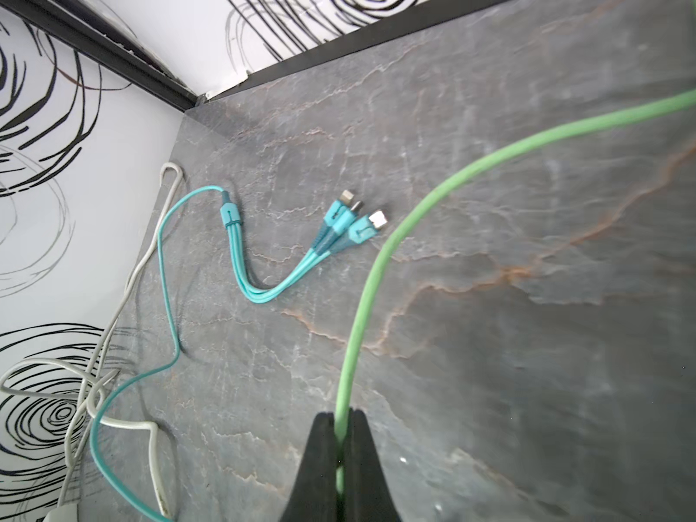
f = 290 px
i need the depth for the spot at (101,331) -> approx. 49.7 cm
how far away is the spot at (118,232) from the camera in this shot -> approx. 48.1 cm
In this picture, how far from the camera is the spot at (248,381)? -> approx. 20.1 cm
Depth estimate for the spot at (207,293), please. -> approx. 27.1 cm
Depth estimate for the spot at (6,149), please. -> approx. 38.1 cm
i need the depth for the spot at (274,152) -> approx. 24.7 cm
